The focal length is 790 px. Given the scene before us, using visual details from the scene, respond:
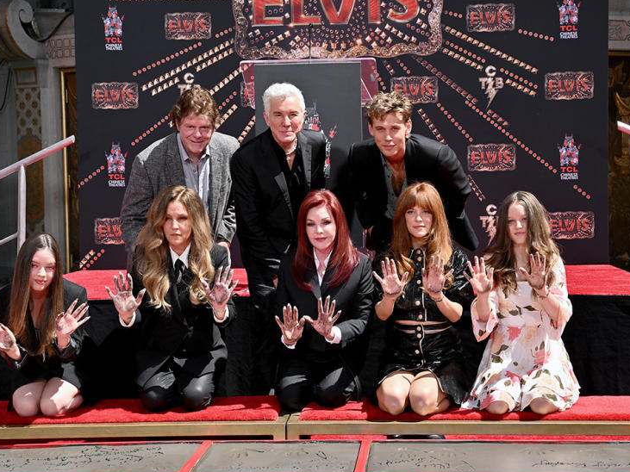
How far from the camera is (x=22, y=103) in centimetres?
836

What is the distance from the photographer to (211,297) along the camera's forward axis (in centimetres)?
320

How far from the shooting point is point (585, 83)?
5405 mm

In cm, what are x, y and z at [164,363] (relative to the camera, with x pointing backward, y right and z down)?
(-334, -64, 54)

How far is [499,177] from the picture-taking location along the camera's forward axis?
5516 mm

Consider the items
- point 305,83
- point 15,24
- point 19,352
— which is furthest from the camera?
point 15,24

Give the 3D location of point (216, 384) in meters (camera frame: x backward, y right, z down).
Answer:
(-3.37, -0.42, 0.64)

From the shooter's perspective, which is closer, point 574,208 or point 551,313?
point 551,313

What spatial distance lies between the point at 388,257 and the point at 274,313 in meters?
0.57

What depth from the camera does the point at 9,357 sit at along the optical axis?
3.17 meters

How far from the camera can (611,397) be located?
10.8ft

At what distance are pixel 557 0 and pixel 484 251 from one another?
283 cm

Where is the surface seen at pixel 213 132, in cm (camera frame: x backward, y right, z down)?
(-393, -51, -52)

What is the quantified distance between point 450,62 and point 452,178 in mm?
2129

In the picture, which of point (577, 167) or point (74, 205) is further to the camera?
point (74, 205)

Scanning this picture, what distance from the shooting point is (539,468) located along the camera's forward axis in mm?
2614

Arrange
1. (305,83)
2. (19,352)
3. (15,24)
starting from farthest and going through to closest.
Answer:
(15,24)
(305,83)
(19,352)

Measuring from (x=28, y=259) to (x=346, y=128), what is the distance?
265cm

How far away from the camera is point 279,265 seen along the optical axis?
3.40 metres

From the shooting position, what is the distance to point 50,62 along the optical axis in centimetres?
820

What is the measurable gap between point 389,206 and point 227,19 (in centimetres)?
258

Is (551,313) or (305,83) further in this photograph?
(305,83)

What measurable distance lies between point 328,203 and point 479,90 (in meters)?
2.65
